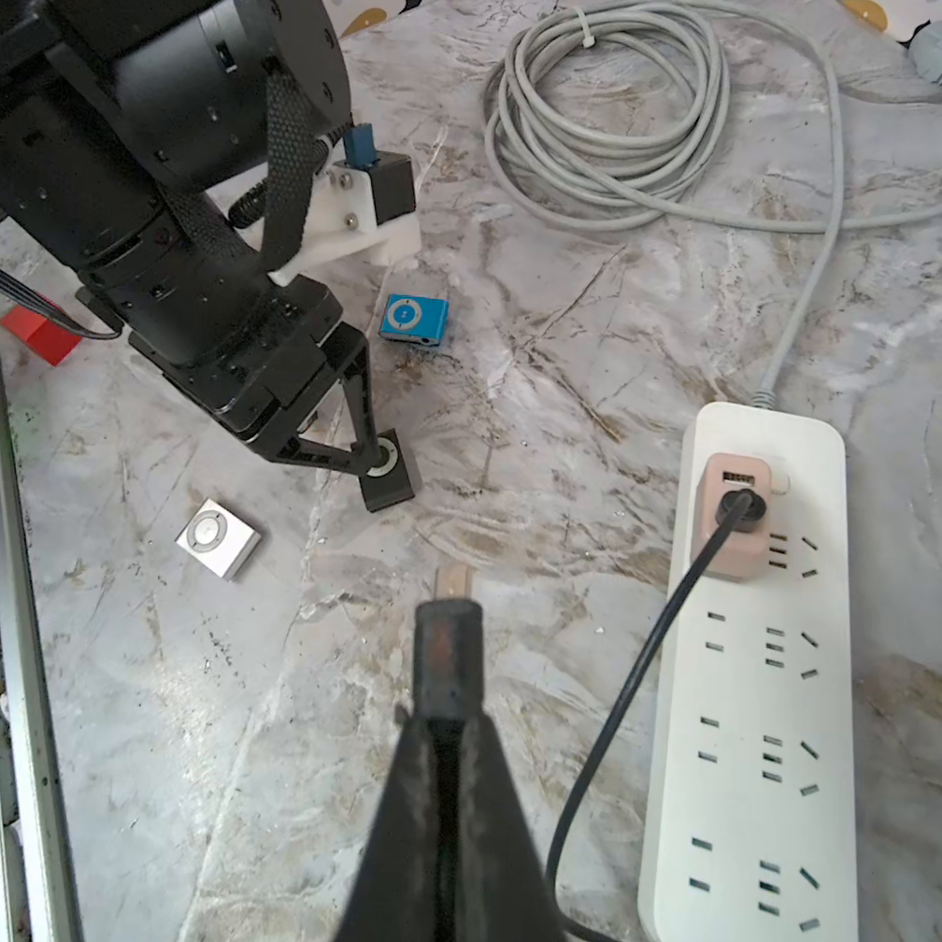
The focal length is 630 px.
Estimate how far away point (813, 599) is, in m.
0.28
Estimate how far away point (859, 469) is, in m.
0.34
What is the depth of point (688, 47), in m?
0.49
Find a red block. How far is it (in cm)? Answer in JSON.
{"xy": [47, 339], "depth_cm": 41.5}
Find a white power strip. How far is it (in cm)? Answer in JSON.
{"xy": [751, 776], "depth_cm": 25.6}
